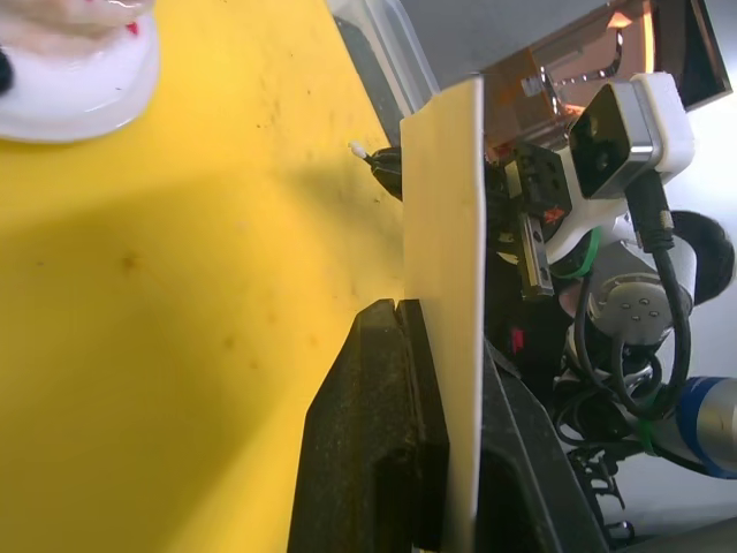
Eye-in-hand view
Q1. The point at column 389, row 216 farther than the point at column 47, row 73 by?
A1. 22.7 centimeters.

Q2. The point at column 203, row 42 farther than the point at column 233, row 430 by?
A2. 6.1 centimeters.

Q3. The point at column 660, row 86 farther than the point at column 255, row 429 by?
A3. 3.5 centimeters.

